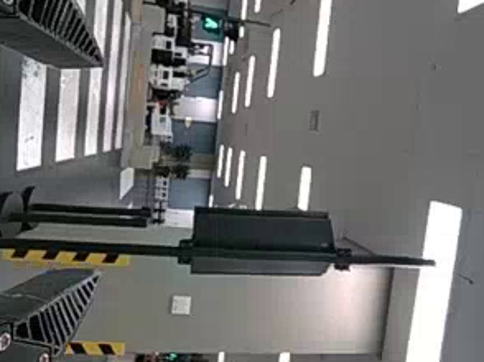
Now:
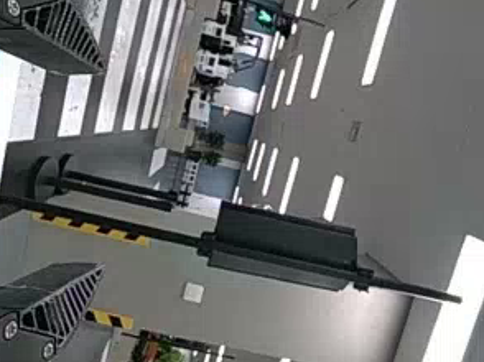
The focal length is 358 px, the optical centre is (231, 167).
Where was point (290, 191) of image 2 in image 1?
[263, 190]
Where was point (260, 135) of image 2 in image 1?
[226, 141]
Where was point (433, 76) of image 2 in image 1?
[377, 58]
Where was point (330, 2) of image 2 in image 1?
[272, 1]
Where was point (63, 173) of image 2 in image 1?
[28, 206]
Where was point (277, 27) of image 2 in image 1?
[225, 32]
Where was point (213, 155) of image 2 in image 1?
[181, 168]
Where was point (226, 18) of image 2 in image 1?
[173, 31]
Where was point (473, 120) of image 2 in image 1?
[419, 94]
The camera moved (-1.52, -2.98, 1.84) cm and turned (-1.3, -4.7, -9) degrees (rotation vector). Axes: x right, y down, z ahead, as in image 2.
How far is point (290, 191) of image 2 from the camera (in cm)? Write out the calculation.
In image 1: (263, 190)
Lens distortion: small
Without the rotation = (263, 190) rotated by (1.3, 4.7, 9) degrees = (289, 189)
Parallax in y = 189 − 191 = -2 px, too small to triangulate
Depth ≈ 623.4 cm
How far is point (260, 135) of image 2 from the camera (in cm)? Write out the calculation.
In image 1: (226, 141)
Lens distortion: small
Without the rotation = (226, 141) rotated by (1.3, 4.7, 9) degrees = (260, 135)
Parallax in x = 260 − 260 = 0 px, too small to triangulate
Depth ≈ 1023.0 cm
